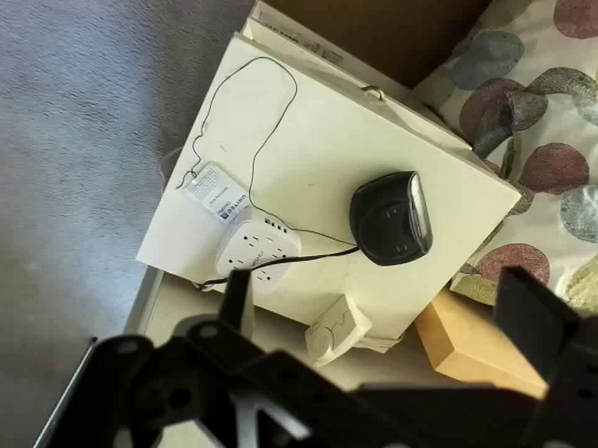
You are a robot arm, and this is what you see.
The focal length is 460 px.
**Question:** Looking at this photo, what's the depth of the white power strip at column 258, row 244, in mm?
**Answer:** The white power strip at column 258, row 244 has a depth from the camera of 636 mm.

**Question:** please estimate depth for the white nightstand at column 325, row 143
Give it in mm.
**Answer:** The white nightstand at column 325, row 143 lies at roughly 607 mm from the camera.

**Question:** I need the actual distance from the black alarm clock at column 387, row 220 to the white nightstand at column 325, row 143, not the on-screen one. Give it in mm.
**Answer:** The white nightstand at column 325, row 143 lies at a distance from the black alarm clock at column 387, row 220 of about 133 mm.

